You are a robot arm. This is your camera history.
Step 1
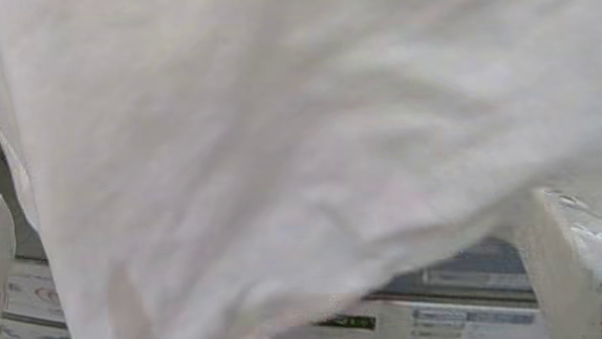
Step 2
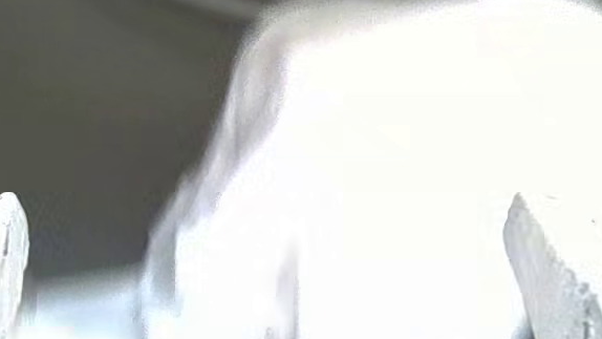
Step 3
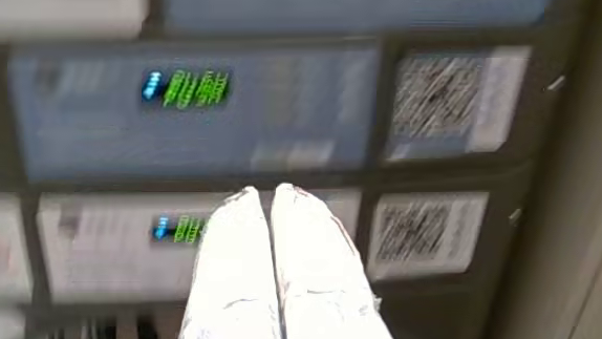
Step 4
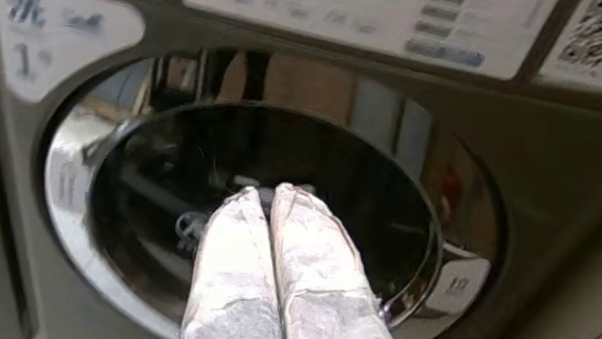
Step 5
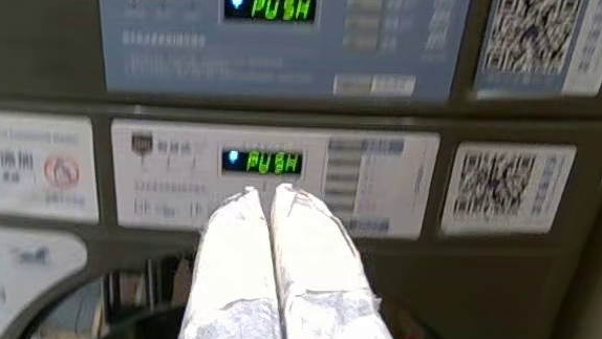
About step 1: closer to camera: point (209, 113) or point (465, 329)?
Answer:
Point (209, 113) sits closer.
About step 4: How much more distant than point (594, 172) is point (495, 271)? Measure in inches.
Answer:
Around 4.7 inches, I think.
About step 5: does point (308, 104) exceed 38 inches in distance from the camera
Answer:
no
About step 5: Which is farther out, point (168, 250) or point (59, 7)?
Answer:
Farther: point (168, 250)
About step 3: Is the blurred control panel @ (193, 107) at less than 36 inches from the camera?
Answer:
yes
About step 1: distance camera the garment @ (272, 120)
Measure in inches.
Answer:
7.0 inches or so.
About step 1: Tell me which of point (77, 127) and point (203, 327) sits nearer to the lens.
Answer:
Looks like point (77, 127).
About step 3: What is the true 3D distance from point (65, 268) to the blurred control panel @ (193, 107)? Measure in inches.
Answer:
It comes to 7.8 inches.
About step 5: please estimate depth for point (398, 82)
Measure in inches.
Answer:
Around 22.5 inches.
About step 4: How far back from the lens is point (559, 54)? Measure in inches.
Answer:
Close to 22.9 inches.
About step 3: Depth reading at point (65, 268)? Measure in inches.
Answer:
Around 23.5 inches.
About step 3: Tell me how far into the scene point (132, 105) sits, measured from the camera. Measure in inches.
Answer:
Approximately 20.7 inches.
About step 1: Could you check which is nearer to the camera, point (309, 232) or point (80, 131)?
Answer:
Point (80, 131) is the nearer one.
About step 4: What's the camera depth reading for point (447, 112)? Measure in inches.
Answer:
About 25.0 inches from the camera.
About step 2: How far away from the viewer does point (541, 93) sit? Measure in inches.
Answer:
I'd say 10.8 inches.
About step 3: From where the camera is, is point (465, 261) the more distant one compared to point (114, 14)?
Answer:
yes
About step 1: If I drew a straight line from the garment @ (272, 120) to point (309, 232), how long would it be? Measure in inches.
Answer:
approx 2.0 inches
